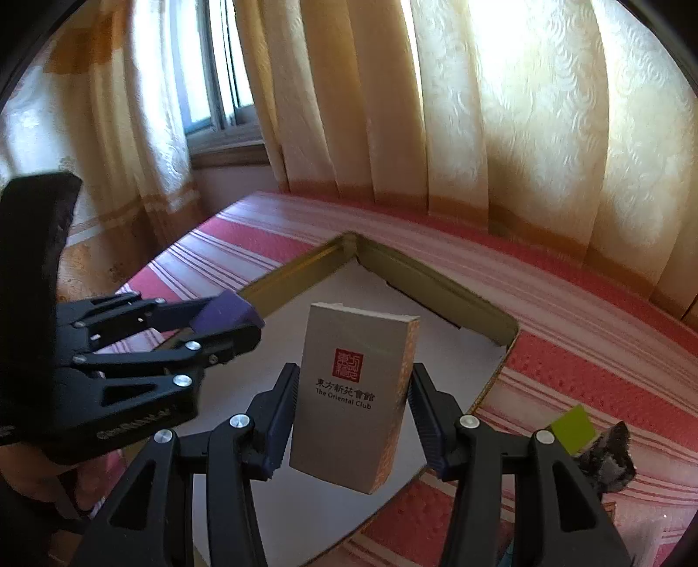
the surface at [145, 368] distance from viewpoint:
8.8 centimeters
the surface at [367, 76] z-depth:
26.2 centimeters
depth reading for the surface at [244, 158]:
57.9 centimeters
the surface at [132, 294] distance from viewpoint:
14.2 centimeters
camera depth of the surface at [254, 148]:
54.1 centimeters
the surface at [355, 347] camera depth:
9.5 centimeters
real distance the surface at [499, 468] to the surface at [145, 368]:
13.4 centimeters
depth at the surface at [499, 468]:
5.2 centimeters
